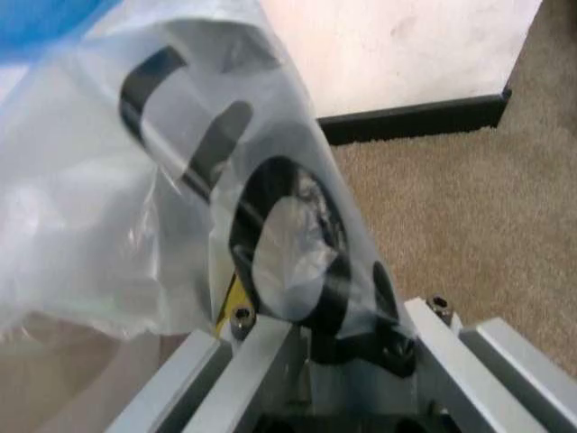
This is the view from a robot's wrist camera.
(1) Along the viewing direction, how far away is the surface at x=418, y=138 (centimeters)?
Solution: About 51.3 centimeters
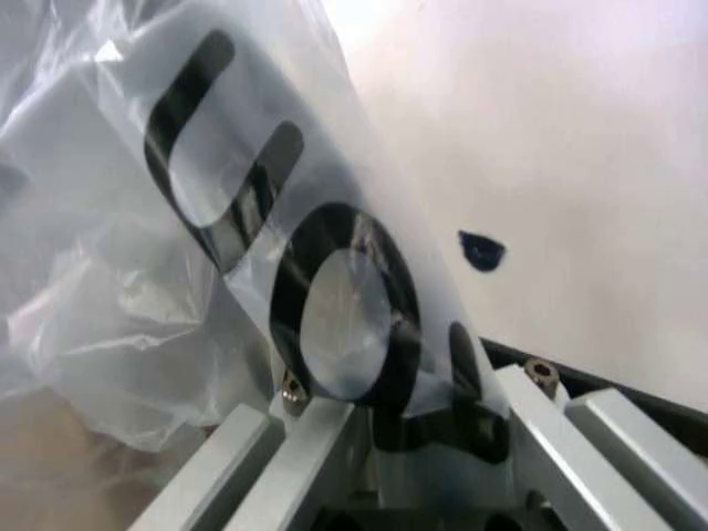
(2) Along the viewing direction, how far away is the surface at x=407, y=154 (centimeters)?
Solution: About 53.0 centimeters
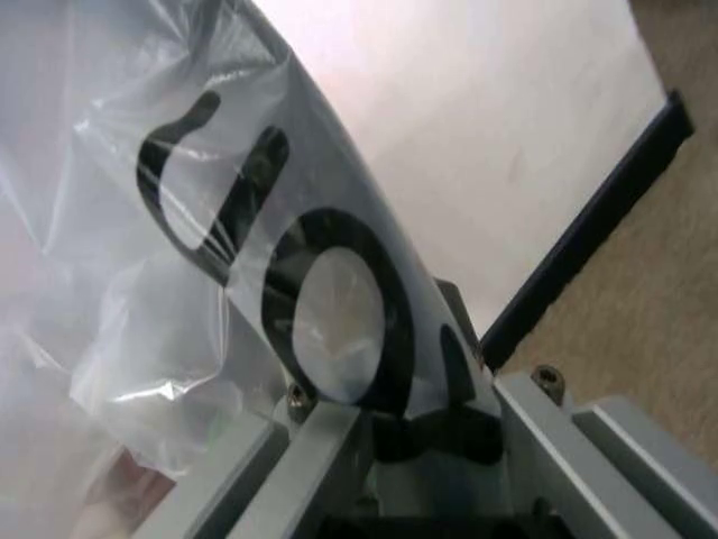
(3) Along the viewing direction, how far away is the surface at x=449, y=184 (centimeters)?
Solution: About 42.9 centimeters
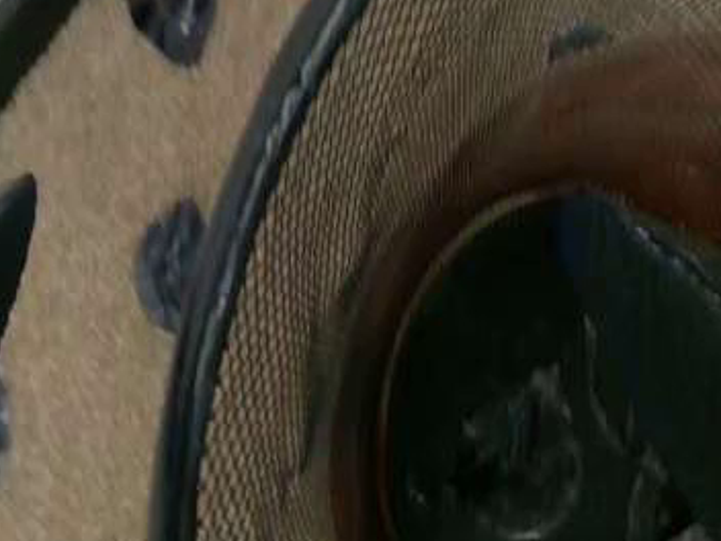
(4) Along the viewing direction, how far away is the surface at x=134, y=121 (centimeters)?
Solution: About 38.6 centimeters
